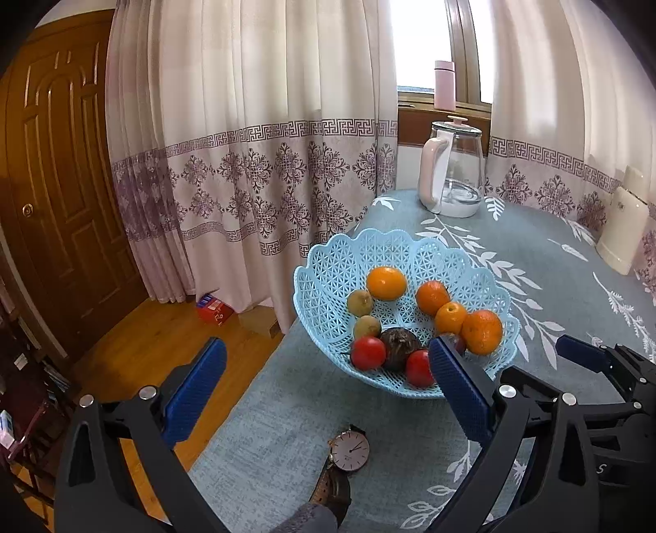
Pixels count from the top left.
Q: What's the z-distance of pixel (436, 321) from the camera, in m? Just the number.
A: 0.223
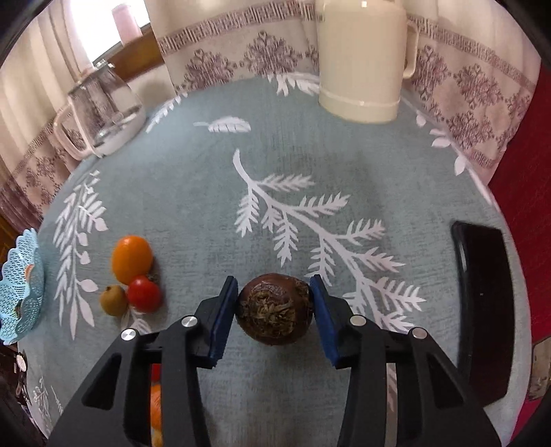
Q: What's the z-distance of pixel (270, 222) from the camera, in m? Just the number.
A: 0.171
